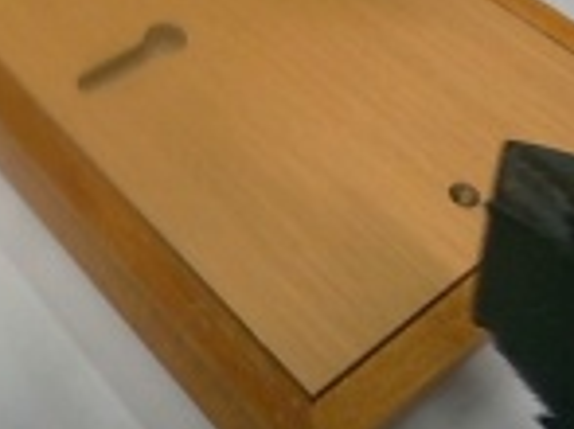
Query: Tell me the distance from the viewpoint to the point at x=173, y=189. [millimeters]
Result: 161
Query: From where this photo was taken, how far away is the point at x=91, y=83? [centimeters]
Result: 17.2
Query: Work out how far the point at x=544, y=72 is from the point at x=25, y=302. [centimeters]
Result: 11.9
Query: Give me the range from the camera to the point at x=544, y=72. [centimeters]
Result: 19.4
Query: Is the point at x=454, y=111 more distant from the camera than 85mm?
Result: Yes.
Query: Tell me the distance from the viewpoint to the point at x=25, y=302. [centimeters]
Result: 16.5
